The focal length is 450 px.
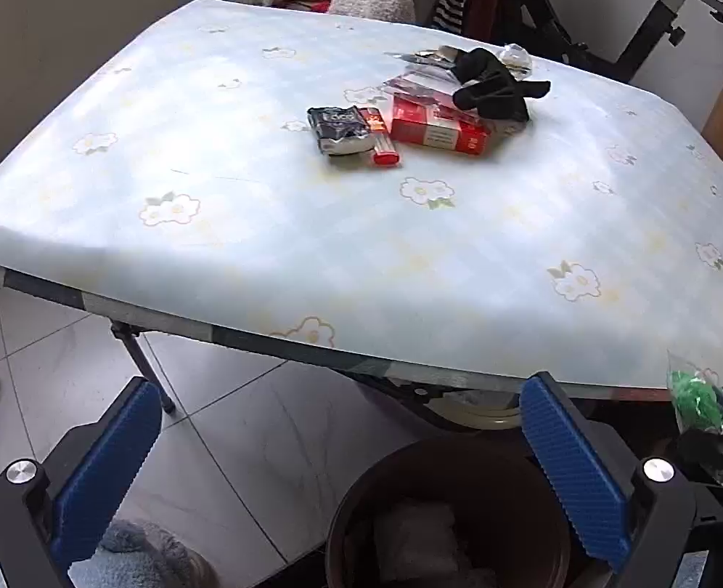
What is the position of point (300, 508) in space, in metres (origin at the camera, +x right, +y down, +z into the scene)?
(-0.089, 0.336, 0.637)

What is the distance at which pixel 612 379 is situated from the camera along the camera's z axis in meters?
0.266

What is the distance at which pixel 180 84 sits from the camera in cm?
41.4

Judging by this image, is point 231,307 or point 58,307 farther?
point 58,307

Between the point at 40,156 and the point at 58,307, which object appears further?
the point at 58,307

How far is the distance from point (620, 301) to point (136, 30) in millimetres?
1194

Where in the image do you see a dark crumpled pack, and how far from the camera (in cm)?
[338, 128], 35.4 cm

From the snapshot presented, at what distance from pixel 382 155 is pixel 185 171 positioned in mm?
162

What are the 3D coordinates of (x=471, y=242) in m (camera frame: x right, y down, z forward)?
(0.080, -0.037, 0.318)

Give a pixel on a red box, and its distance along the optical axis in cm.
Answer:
[438,128], 37.3 cm

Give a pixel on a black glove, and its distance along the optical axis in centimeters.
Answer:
[493, 90], 38.4 centimeters

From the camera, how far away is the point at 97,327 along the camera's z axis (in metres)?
0.766

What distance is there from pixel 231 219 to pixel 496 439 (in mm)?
444

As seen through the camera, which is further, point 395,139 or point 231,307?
point 395,139

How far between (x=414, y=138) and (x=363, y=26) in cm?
32.8

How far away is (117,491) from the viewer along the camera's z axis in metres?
0.080

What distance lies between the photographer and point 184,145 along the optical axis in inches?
13.82

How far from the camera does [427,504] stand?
0.553 meters

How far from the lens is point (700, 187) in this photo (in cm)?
43.1

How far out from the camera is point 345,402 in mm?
757

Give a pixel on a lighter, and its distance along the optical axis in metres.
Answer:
(380, 137), 0.370 metres

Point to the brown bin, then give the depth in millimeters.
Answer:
[446, 548], 508 millimeters
